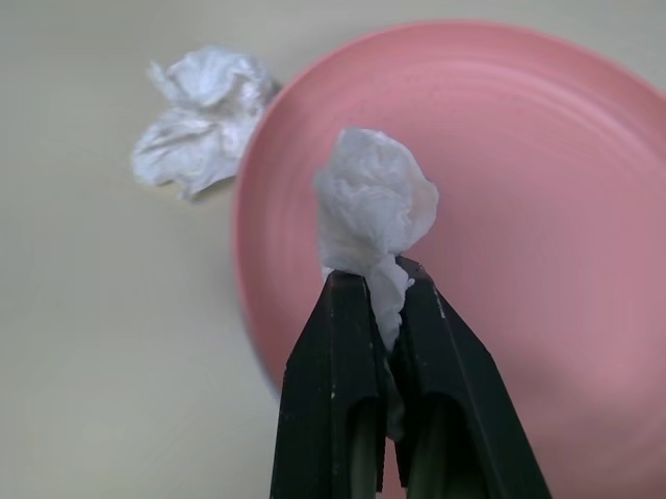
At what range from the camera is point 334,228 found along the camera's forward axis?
3.43 inches

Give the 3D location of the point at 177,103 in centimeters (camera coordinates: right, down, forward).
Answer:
(-7.4, -7.0, 19.7)

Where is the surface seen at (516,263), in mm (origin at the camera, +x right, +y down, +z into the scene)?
(76, 6, 168)

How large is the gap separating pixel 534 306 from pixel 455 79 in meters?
0.111

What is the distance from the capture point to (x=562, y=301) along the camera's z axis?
0.535 feet

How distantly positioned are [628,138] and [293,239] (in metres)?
0.164

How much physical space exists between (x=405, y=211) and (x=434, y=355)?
3.5 cm

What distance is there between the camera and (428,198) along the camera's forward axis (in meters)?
0.093

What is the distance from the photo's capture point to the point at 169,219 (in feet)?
0.568

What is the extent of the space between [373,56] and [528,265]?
0.113 metres

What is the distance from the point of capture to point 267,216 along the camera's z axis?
16.3 centimetres

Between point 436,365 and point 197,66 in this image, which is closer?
point 436,365

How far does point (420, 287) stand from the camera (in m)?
0.074

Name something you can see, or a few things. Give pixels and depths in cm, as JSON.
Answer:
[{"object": "crumpled white paper wad", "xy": [375, 208], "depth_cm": 8.4}]

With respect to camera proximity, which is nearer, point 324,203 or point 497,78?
point 324,203

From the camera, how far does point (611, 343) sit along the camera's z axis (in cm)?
15.8

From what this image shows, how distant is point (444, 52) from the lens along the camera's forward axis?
192 mm

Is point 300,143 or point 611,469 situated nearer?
point 611,469
